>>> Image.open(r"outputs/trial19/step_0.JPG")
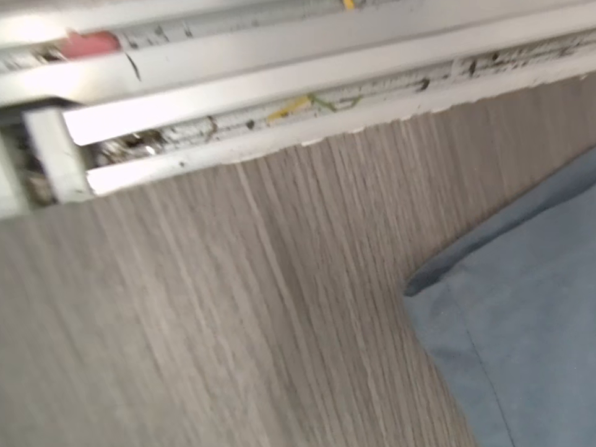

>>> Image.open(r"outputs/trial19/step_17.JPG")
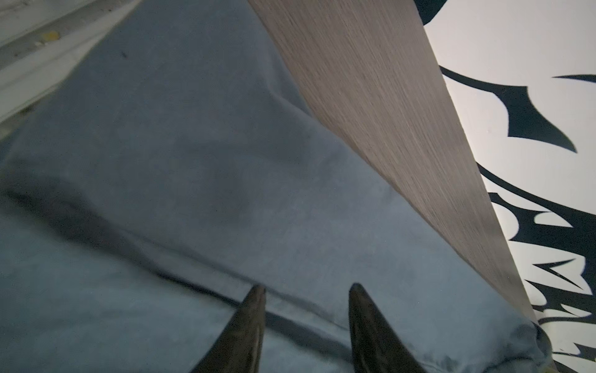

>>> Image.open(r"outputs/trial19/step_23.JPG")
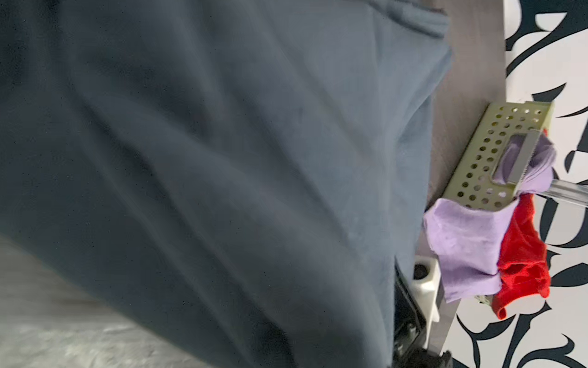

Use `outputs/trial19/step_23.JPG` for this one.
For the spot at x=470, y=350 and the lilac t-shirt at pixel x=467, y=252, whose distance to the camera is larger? The spot at x=470, y=350.
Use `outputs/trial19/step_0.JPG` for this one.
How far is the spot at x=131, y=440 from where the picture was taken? Around 146 mm.
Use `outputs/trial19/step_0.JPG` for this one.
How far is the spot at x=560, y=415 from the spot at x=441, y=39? Around 146 mm.
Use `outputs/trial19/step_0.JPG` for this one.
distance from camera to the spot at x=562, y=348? Around 139 mm.
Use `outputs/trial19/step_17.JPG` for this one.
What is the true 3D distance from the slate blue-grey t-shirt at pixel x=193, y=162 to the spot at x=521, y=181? Around 426 mm.
